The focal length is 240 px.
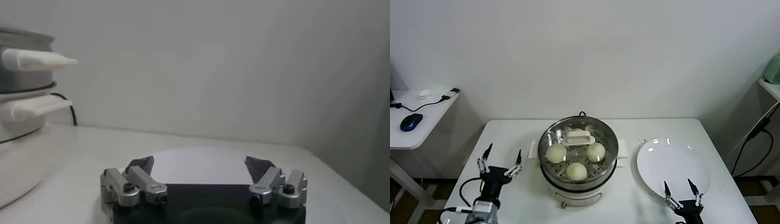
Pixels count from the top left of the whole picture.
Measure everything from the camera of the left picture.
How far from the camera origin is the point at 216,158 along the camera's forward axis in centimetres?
46.5

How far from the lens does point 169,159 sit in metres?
0.433

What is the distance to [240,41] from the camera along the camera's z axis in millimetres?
602

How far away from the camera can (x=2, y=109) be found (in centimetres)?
26.6

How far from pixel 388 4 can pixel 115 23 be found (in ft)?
2.187

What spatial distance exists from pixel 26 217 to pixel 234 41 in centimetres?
53.2

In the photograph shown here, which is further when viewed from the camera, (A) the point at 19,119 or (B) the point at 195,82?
(B) the point at 195,82

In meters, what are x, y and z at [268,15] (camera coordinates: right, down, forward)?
(0.181, -0.238, 0.587)

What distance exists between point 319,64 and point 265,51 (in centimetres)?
14.1

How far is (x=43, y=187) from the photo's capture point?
1.167 feet

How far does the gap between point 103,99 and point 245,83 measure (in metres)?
0.377

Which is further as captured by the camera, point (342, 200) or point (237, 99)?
point (237, 99)

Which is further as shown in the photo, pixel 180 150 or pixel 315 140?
pixel 315 140

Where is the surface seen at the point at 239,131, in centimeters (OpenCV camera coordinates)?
(11.8, 5.2, 65.2)

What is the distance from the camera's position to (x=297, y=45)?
0.600 m

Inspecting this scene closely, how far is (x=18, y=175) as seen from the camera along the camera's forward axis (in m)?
0.306

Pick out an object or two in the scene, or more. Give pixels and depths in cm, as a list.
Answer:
- flat white plate (194, 163): 44.8 cm

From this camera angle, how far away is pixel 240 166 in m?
0.455
